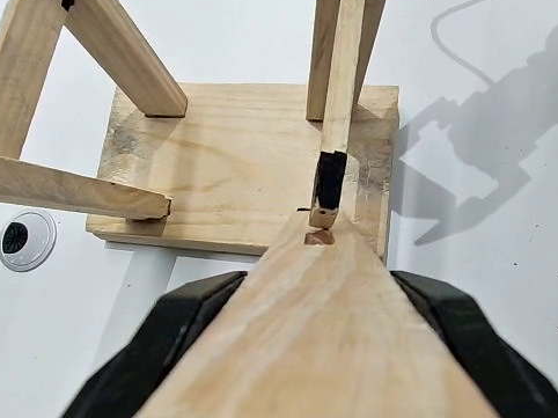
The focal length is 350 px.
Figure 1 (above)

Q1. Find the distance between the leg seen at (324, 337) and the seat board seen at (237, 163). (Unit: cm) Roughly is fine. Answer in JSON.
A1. {"result_cm": 22}

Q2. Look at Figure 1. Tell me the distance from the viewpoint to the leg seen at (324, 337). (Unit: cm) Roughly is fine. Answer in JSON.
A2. {"result_cm": 6}

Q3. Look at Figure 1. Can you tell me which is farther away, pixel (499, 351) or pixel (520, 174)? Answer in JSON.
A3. {"result": "pixel (520, 174)"}

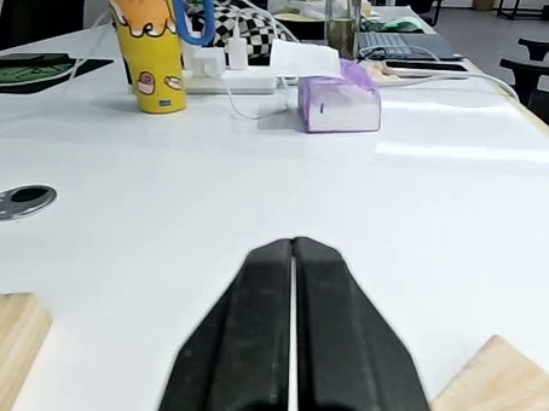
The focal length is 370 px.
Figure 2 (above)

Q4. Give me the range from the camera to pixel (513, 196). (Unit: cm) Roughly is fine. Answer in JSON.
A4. {"result_cm": 33}

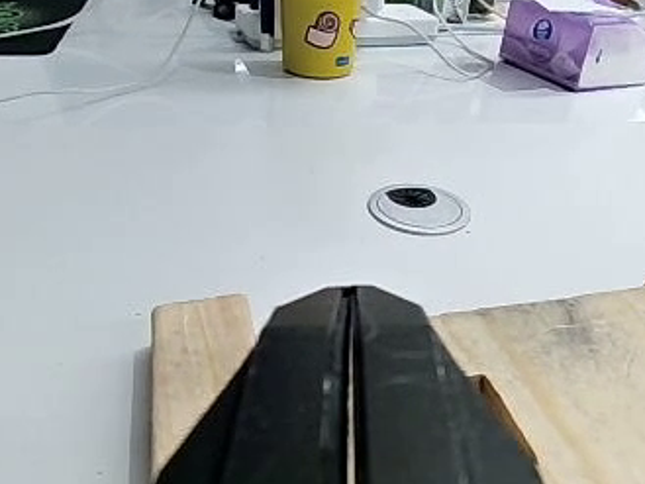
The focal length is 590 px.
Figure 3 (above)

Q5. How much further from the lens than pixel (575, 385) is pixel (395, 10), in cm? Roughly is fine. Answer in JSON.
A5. {"result_cm": 51}

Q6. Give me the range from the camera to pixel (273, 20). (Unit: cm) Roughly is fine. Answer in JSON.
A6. {"result_cm": 59}

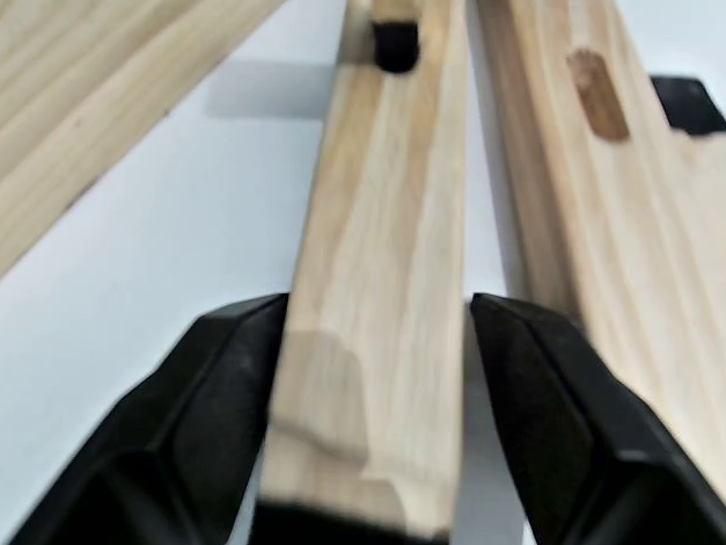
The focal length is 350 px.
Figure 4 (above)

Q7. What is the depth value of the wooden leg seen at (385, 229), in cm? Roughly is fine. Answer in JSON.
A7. {"result_cm": 8}

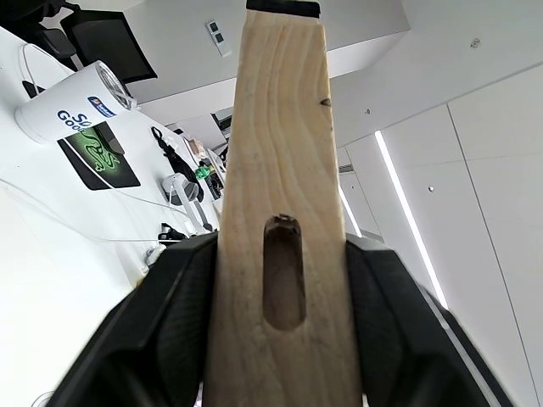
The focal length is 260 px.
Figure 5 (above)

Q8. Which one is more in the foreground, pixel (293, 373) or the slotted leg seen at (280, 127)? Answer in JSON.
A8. {"result": "pixel (293, 373)"}

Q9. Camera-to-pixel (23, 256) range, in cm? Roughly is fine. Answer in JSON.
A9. {"result_cm": 33}

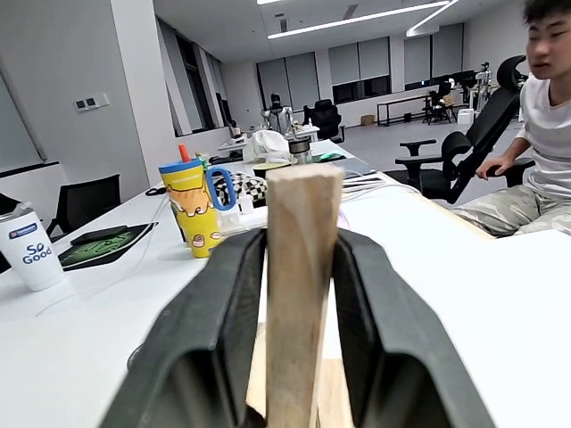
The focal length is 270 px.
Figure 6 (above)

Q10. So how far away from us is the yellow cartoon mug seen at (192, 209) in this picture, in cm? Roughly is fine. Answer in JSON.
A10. {"result_cm": 56}

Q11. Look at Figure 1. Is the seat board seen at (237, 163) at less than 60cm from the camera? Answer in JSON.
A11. {"result": true}

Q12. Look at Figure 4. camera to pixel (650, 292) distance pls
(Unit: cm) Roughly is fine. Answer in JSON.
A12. {"result_cm": 8}

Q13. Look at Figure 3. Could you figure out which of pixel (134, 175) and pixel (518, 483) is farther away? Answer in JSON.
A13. {"result": "pixel (134, 175)"}

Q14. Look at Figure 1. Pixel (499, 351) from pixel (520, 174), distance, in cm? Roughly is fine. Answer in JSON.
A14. {"result_cm": 25}

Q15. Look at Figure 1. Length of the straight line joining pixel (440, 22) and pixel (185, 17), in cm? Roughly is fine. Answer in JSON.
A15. {"result_cm": 24}

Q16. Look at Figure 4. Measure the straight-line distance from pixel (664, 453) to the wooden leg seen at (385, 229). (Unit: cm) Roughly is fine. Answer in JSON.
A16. {"result_cm": 6}

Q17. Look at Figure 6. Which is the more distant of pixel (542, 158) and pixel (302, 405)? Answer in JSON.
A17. {"result": "pixel (542, 158)"}

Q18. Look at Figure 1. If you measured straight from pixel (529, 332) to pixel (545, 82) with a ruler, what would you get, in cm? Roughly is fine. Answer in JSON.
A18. {"result_cm": 19}

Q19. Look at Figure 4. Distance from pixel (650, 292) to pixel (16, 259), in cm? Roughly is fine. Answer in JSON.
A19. {"result_cm": 18}

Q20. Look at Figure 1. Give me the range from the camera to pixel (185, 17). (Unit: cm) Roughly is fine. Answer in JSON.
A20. {"result_cm": 38}

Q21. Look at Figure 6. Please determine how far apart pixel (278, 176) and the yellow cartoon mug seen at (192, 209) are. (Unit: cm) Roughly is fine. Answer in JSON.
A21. {"result_cm": 51}

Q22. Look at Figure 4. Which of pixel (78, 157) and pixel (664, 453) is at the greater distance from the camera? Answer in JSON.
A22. {"result": "pixel (78, 157)"}

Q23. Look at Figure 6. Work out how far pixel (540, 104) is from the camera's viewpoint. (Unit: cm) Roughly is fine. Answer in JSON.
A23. {"result_cm": 94}

